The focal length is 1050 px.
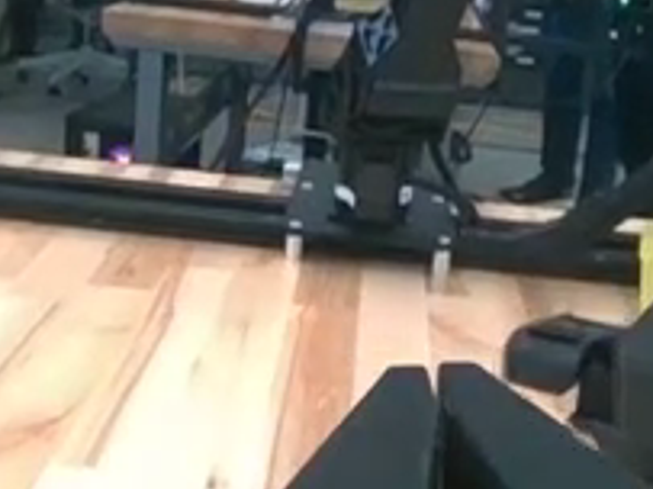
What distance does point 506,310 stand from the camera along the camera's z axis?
2.288ft

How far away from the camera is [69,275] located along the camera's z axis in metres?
0.694

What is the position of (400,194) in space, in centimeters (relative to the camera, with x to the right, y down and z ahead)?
(5.4, -3.7, 75.7)

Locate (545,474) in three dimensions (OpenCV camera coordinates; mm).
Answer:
(17, 17, 79)

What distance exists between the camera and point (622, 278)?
0.772 metres

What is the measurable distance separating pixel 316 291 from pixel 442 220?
115 mm

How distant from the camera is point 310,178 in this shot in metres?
0.798

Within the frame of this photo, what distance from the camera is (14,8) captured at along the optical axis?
4.086 meters

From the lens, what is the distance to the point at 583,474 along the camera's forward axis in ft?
0.257

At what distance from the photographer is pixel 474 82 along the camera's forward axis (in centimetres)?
71.7

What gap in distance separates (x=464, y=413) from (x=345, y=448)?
1.4 centimetres

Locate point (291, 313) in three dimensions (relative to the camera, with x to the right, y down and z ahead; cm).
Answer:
(-2.2, 4.4, 67.2)

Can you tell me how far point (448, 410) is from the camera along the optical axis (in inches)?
3.72

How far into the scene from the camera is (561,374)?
1.298 feet
